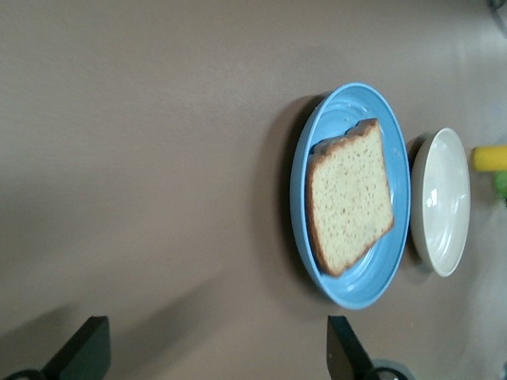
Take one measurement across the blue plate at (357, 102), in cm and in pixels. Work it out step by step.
Real size ≈ 19.8 cm
Opposite edges: (350, 84), (350, 308)
Size in the image = 308 - 84 = 224 px
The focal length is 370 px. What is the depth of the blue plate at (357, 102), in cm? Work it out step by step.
Depth = focal length * real size / size in the image = 370 * 19.8 / 224 = 32.7 cm
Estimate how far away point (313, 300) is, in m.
0.320
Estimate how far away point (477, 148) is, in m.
0.704
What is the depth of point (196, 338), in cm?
22.9
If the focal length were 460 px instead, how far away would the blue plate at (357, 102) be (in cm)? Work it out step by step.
Depth = focal length * real size / size in the image = 460 * 19.8 / 224 = 40.7 cm
